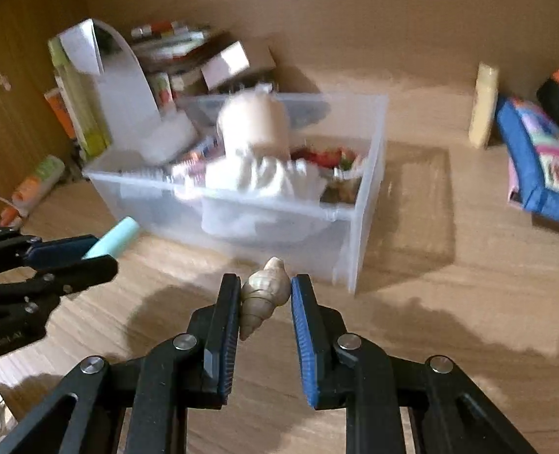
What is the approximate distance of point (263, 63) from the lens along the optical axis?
13.86 inches

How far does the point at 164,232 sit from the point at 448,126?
1.219 ft

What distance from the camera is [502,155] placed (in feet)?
0.948

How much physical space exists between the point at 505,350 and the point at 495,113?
266mm

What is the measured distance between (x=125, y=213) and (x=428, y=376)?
0.280 meters

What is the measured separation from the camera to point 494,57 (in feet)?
0.841

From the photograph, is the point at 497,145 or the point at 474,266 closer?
the point at 474,266

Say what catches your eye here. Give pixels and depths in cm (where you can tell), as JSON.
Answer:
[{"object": "mint tube", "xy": [113, 241], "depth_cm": 17.1}, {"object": "yellow bottle", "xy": [483, 105], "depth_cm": 26.7}, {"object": "blue pouch", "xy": [552, 173]}, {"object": "beige spiral seashell", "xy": [260, 299], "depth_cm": 11.3}]

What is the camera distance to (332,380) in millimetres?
70

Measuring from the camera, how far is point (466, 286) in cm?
19.1

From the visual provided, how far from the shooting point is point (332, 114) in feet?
0.912

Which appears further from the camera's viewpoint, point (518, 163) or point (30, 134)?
point (30, 134)

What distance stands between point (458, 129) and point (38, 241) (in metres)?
0.462

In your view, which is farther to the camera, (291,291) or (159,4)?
(159,4)

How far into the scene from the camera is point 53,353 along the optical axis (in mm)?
189

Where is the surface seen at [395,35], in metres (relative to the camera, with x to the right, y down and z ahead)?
(0.145, -0.230, 0.295)

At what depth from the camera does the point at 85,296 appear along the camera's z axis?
0.233m

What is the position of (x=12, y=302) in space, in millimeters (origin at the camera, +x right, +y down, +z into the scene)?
(-129, 40, 102)
